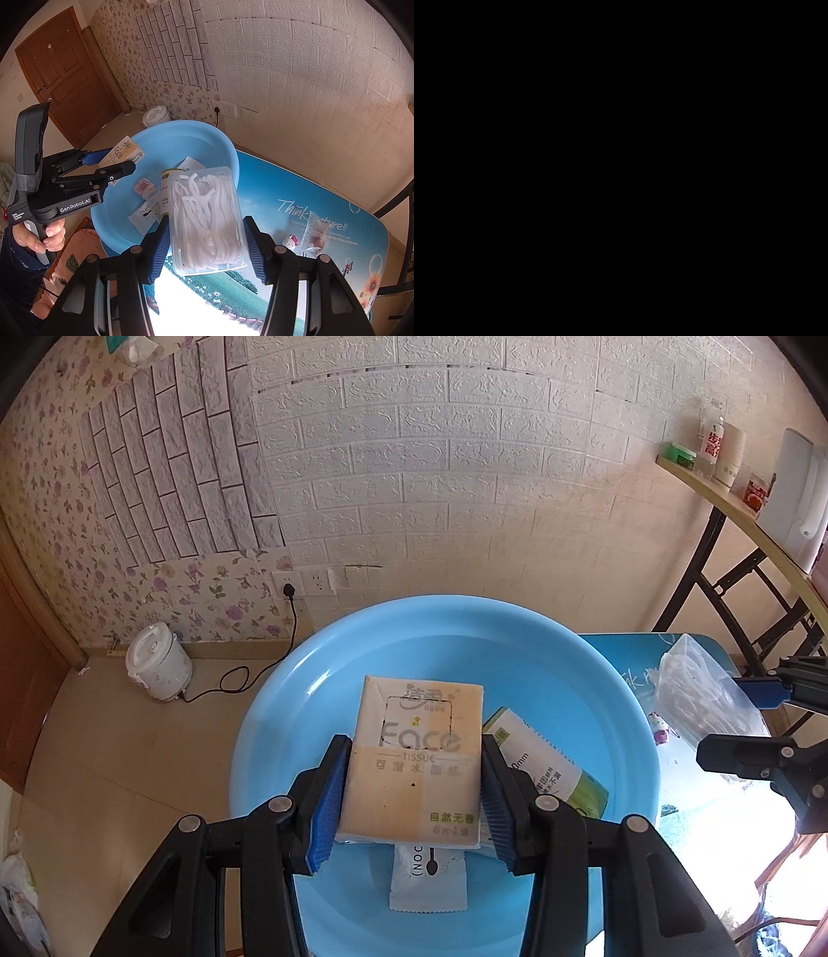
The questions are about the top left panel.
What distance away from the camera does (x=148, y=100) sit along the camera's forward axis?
143.3 cm

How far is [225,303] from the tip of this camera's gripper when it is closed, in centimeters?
16.7

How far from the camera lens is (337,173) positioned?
1.993 feet

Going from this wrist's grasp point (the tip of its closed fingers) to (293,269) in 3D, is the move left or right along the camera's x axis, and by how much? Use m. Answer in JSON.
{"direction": "right", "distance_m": 0.040}

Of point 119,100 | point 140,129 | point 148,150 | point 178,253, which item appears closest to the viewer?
point 178,253

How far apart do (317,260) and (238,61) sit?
2.502ft

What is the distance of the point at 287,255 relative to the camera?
0.069 m

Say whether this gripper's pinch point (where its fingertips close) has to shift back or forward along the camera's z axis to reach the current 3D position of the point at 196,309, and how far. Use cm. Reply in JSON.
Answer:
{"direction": "forward", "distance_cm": 5.5}

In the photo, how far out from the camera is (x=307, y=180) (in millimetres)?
280

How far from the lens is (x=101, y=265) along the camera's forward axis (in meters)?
0.062

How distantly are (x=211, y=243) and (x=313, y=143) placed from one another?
0.744 meters

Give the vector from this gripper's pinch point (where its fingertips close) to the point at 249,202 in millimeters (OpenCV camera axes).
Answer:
(76, 9, 152)

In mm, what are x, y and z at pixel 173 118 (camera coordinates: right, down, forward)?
(-317, -553, 1384)

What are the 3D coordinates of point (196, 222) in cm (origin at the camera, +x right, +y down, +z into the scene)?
(-0.8, 3.3, 11.3)

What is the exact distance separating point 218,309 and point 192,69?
1031 mm

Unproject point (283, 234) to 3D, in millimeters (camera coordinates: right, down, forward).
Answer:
(129, 96, 233)

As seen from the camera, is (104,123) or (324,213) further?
(104,123)

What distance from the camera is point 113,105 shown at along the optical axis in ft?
6.051

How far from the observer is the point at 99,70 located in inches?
53.60

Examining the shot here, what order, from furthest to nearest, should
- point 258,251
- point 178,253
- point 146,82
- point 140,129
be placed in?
point 140,129
point 146,82
point 178,253
point 258,251

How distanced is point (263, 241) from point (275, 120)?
2.456 ft

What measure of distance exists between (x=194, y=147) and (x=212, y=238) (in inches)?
9.32

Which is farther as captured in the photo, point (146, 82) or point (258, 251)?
point (146, 82)

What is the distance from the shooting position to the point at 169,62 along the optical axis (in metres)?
0.820

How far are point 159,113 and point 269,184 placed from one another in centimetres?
118.4

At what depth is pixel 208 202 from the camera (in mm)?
120
